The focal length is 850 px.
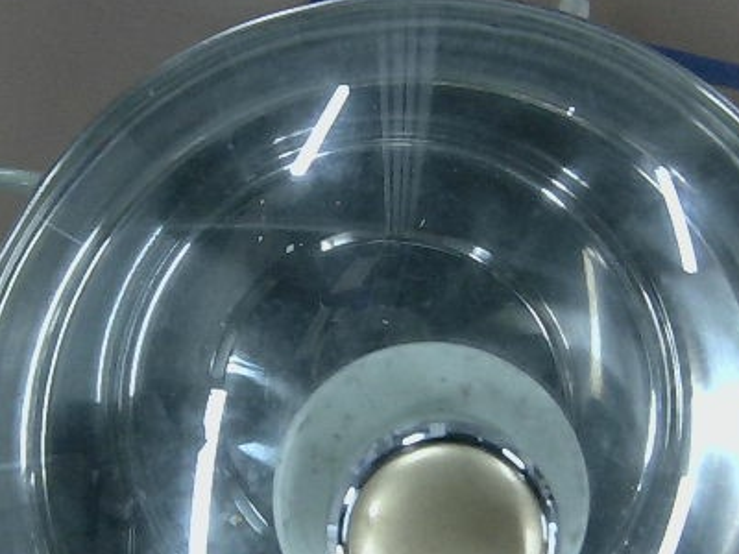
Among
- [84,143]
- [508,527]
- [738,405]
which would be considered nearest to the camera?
[508,527]

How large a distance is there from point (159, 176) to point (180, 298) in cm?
3.9

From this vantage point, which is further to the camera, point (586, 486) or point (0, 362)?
point (0, 362)

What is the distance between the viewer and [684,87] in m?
0.21

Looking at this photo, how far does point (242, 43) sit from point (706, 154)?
4.68 inches

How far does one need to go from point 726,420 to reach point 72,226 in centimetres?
18.6

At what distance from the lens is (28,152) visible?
1.148ft

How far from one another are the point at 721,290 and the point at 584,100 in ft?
0.21

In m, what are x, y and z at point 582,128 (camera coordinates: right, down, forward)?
(0.056, -0.039, 0.229)

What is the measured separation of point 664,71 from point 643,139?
0.063 feet

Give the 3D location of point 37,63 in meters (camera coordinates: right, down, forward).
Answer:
(-0.136, -0.087, 0.348)

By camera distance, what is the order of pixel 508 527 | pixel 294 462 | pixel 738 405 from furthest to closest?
pixel 738 405, pixel 294 462, pixel 508 527

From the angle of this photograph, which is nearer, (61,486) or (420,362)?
(420,362)

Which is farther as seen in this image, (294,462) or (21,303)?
(21,303)

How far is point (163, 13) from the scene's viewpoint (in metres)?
0.35

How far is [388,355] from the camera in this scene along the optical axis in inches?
7.34

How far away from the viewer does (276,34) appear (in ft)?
0.69

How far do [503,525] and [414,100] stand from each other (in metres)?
0.12

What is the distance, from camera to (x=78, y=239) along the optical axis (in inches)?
8.71

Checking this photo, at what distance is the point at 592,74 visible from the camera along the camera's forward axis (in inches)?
8.60

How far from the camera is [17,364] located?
0.22 meters

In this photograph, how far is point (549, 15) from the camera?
0.21 meters

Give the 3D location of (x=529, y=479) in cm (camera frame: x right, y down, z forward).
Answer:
(3.0, 3.8, 16.2)
